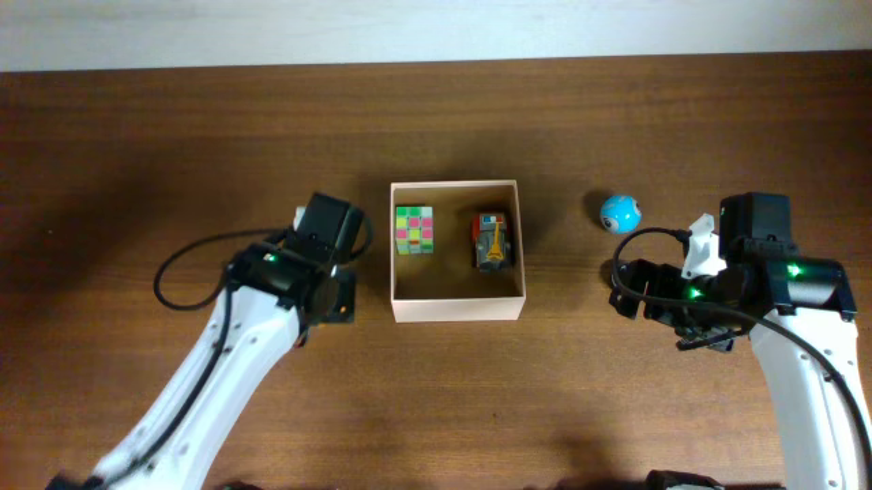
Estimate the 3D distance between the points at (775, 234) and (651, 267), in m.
0.149
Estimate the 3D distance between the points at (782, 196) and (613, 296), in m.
0.233
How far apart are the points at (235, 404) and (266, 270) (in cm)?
11.8
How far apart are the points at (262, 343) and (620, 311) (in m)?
0.400
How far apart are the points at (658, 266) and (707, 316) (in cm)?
8.2
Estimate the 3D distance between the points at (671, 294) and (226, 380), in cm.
47.0
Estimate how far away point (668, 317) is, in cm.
67.7
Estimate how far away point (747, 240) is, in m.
0.579
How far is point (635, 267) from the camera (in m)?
0.701
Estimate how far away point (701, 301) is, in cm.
63.9
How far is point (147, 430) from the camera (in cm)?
43.4
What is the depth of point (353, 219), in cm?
63.6
